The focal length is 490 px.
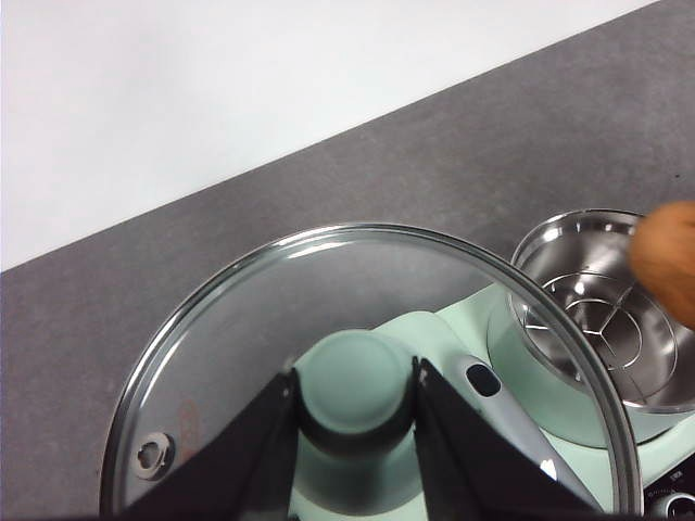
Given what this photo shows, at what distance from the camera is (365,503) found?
0.392 feet

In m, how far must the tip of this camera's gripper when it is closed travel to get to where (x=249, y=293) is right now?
0.07

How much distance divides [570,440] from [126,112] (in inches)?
19.46

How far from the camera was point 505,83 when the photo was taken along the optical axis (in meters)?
0.70

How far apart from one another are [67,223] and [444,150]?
0.45 metres

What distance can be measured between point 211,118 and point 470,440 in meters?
0.53

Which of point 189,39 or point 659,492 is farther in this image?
point 189,39

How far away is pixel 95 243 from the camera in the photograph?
57.4 cm

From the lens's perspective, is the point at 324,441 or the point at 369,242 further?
the point at 369,242

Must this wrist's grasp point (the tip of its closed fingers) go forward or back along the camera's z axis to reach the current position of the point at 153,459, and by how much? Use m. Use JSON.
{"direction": "forward", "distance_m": 0.032}

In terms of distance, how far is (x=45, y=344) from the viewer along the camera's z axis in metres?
0.50

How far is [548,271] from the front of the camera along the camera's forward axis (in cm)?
37.0

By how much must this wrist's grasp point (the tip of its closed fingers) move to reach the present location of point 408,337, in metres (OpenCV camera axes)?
(0.041, 0.030, 0.264)

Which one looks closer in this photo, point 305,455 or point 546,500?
point 546,500

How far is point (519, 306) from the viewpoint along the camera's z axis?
1.135 ft

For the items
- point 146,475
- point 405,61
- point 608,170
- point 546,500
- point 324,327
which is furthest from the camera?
point 405,61

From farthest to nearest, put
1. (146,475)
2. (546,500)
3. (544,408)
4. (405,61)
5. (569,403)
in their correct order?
(405,61), (544,408), (569,403), (146,475), (546,500)

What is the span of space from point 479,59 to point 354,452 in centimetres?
70.3

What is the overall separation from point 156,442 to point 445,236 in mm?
123

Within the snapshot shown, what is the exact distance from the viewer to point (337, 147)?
647mm

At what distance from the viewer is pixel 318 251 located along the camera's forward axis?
191mm

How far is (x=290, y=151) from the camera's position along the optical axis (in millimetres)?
645

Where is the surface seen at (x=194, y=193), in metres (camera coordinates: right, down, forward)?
(-0.199, -0.083, 0.613)

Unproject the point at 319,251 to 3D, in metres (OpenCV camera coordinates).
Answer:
(-0.014, -0.004, 0.191)

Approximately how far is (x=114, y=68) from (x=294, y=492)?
46.2 centimetres

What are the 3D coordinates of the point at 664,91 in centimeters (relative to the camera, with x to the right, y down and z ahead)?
(42.1, -23.2, 67.6)

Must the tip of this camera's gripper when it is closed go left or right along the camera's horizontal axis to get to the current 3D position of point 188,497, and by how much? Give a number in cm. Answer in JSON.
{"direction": "left", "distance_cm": 2.5}
